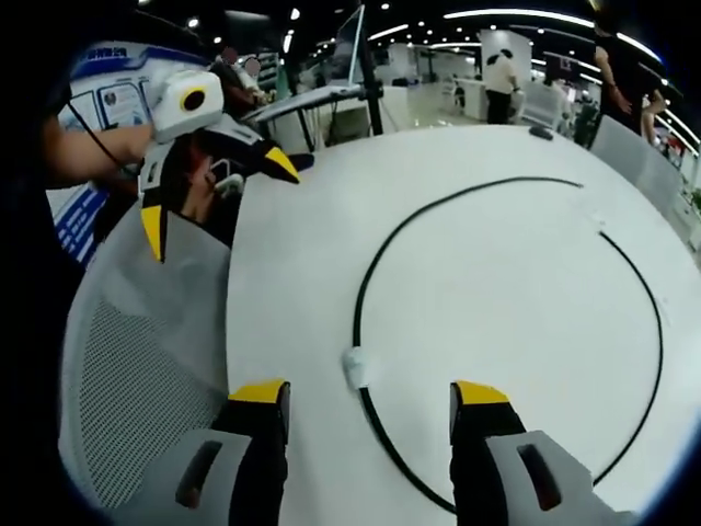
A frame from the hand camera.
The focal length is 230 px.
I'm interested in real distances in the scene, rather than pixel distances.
spatial distance the spot at 374,332 to the spot at 483,140	580 millimetres
range to the spot at 392,447	130 millimetres
estimated depth of the spot at 273,190	417 millimetres
nearer the camera, the spot at 483,140 or the spot at 423,90	the spot at 483,140
shallower of the spot at 226,378 and the spot at 459,240	the spot at 226,378
estimated 3D distance, the spot at 273,190 to the spot at 459,240	356 millimetres
